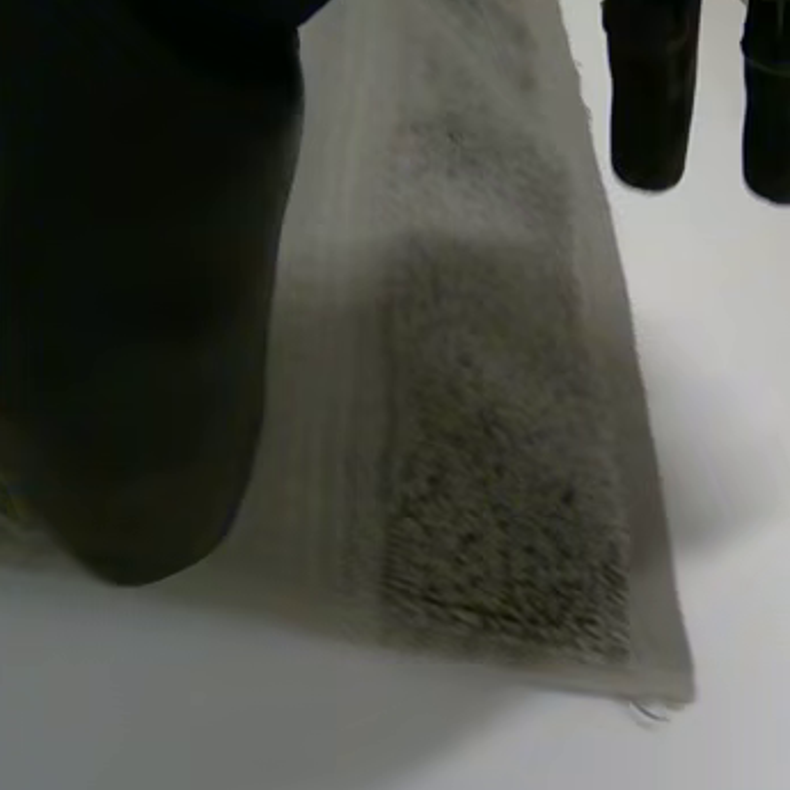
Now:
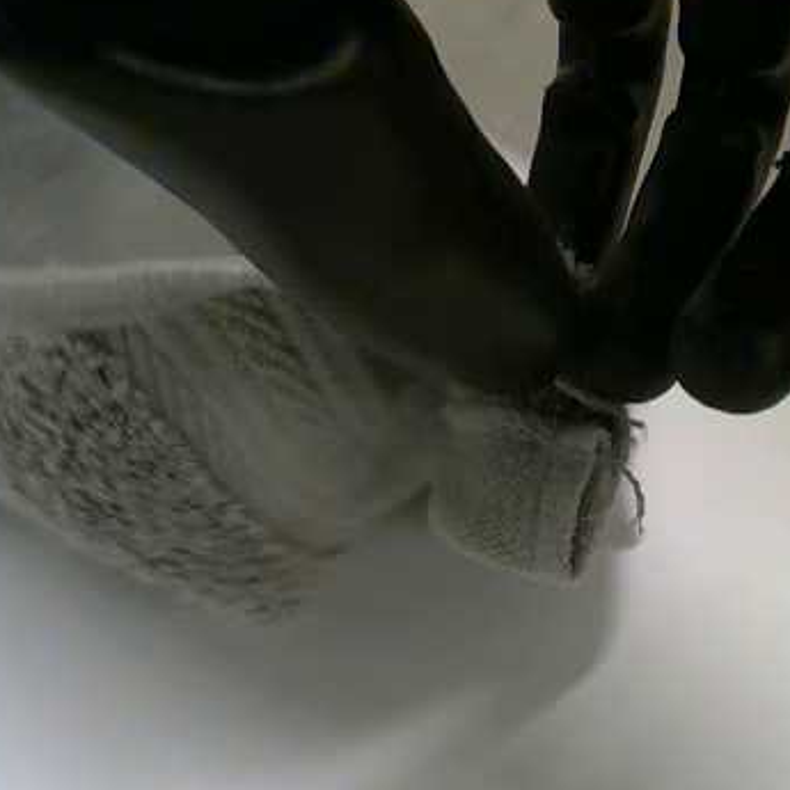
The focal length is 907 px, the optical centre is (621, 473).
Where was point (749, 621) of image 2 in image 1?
[692, 372]
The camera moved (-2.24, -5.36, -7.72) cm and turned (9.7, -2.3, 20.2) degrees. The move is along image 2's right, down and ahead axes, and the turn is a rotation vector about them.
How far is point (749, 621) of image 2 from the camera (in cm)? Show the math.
Match in image 1: (692, 372)
Lens distortion: small
With the camera's turn undone = (692, 372) rotated by (-9.7, 2.3, -20.2) degrees = (715, 498)
Shift in y = 498 - 621 = -123 px
Pixels from centre = 498 - 473 = 25 px
Depth = (focal length * move down - pixels from centre * move ahead) / shift = (907 * (-5.36) - 25 * (-7.72)) / (-123) = (-4861.52 - (-193)) / (-123) = -4668.52 / (-123) = 38.0 cm
